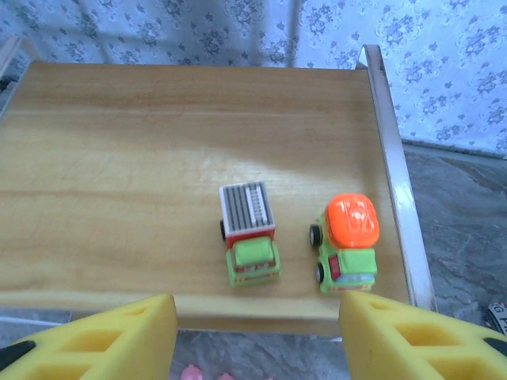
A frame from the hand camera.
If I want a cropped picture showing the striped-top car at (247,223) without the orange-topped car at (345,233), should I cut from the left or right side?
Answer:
right
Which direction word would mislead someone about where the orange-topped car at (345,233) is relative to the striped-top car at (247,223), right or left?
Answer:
left
